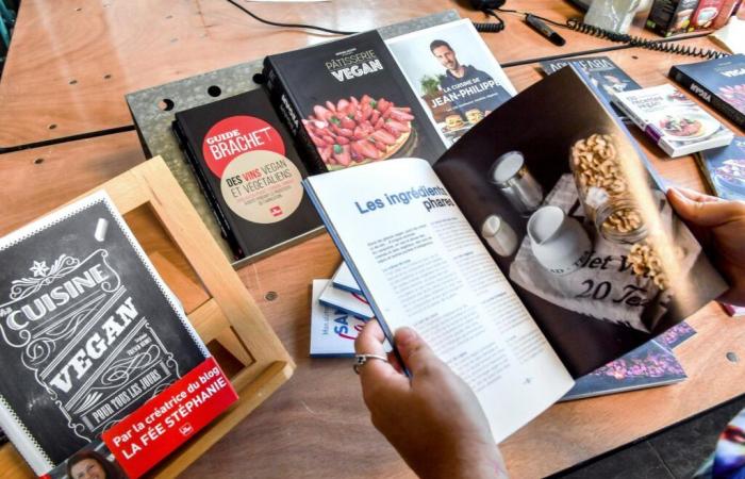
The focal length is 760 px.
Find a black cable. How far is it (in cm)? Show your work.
Pixel: (626, 37)
Edge pixels: (498, 10), (728, 54)
Size in the image = sqrt((728 - 498)**2 + (54 - 10)**2) = 234 px
Actual size ~ 33.0 cm
Depth = focal length * actual size / size in the image = 760 * 33.0 / 234 = 107.2 cm
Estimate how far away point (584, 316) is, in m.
0.613
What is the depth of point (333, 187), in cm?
59.9
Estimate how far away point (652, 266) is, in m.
0.589
